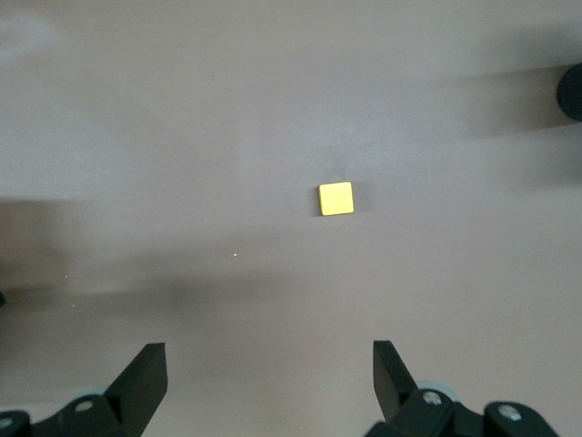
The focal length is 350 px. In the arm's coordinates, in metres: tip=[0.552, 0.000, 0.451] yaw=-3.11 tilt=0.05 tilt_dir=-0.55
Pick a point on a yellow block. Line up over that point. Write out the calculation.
Yellow block: at (336, 198)
Where the gripper would land: (296, 231)
Offset right in the image ≈ 0.067 m
Offset up in the image ≈ 0.059 m
Image right, in the arm's axes = (cos(yaw), sin(yaw)) = (cos(-3.11), sin(-3.11)) = (-1.000, -0.032)
Image up, in the arm's axes = (-sin(yaw), cos(yaw)) = (0.032, -1.000)
Move = offset right × image right + offset up × image up = 0.067 × (-1.000, -0.032) + 0.059 × (0.032, -1.000) = (-0.065, -0.061) m
Target = tip + move = (0.552, 0.000) + (-0.065, -0.061) = (0.487, -0.061) m
Length of the move = √((-0.065)² + (-0.061)²) = 0.089 m
Lined up before the move (within 0.02 m)? 0.089 ≥ 0.02, so no
